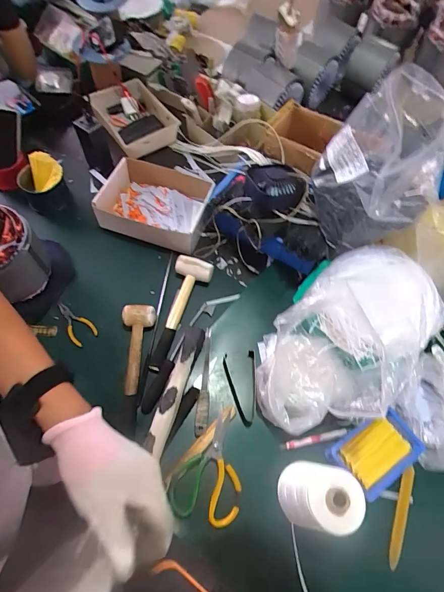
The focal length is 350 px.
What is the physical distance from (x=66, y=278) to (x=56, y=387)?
496mm

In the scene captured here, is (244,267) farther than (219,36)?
No

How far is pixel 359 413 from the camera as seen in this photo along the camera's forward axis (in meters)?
0.544

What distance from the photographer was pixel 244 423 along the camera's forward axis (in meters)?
0.655

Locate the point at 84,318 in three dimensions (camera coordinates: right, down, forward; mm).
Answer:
(-297, 49, 753)

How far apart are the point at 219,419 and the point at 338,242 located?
430 millimetres

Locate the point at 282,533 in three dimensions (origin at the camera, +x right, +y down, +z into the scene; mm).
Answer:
(104, 409, 600)

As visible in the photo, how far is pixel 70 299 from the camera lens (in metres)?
0.768

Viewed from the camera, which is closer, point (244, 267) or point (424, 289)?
point (424, 289)

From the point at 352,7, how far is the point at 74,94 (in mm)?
884

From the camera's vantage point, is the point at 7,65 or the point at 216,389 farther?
the point at 7,65

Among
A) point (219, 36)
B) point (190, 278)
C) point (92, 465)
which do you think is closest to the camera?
point (92, 465)

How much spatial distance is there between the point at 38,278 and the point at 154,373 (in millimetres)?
323

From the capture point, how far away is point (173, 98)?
107.7 cm

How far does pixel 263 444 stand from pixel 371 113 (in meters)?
0.647

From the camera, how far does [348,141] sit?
2.196ft

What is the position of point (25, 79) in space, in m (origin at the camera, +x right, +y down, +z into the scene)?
(-0.616, -0.679, 1.092)

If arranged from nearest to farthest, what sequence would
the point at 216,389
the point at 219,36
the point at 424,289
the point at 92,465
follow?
the point at 92,465 → the point at 424,289 → the point at 216,389 → the point at 219,36

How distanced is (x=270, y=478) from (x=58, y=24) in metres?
1.432

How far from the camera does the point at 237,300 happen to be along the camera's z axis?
0.795 m

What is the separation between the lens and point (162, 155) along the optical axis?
3.276 feet

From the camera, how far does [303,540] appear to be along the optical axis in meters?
0.609

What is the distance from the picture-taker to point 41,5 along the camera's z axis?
1195 mm
